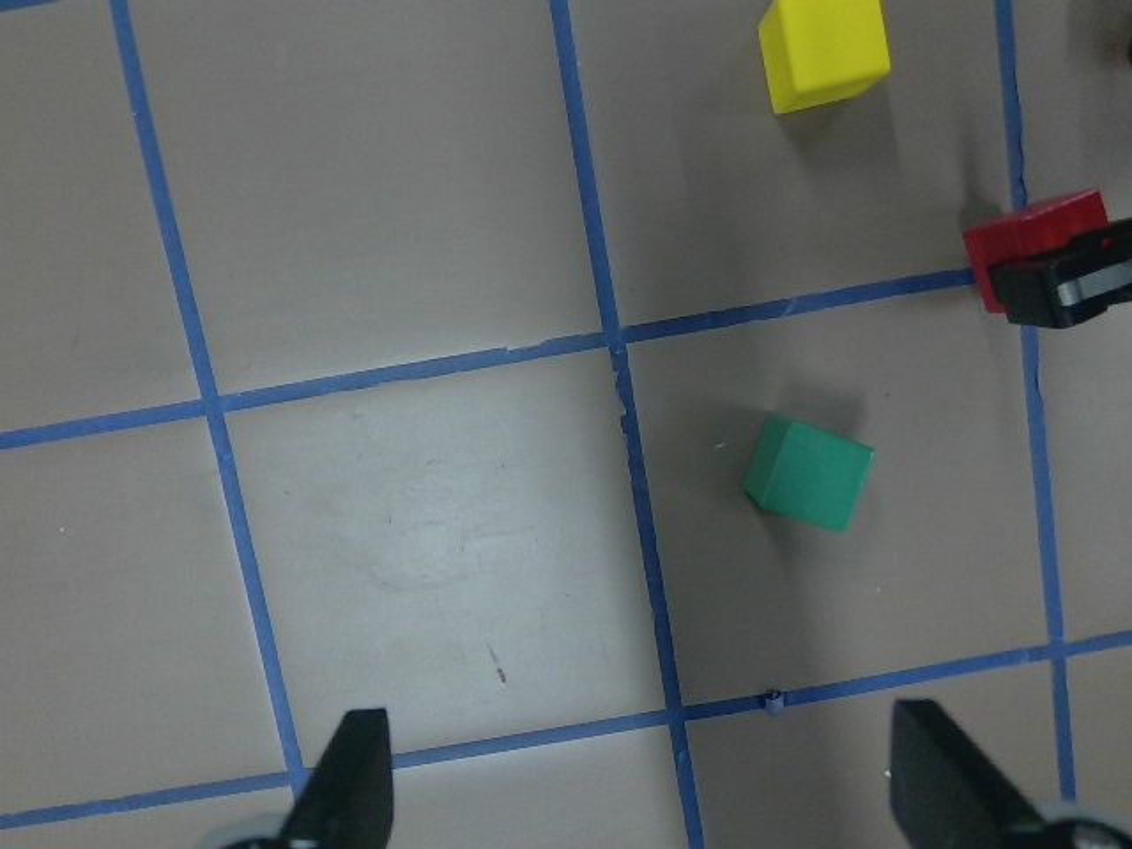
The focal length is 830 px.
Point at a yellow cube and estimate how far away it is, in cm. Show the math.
Pixel: (823, 45)
Opposite edges: (765, 59), (885, 37)
Apparent span = sqrt((885 - 765)^2 + (59 - 37)^2) = 122 px
Physical span ≈ 6.0 cm
Depth = focal length * physical span / apparent span = 830 * 6.0 / 122 = 40.8 cm
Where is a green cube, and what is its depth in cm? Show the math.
Pixel: (807, 473)
Opposite edges: (756, 455), (860, 493)
Apparent span = sqrt((860 - 756)^2 + (493 - 455)^2) = 111 px
Physical span ≈ 6.0 cm
Depth = focal length * physical span / apparent span = 830 * 6.0 / 111 = 44.9 cm
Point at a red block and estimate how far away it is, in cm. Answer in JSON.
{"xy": [1039, 229], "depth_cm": 41.3}
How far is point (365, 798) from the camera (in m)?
0.119
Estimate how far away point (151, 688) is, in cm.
51.9
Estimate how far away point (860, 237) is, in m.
0.472
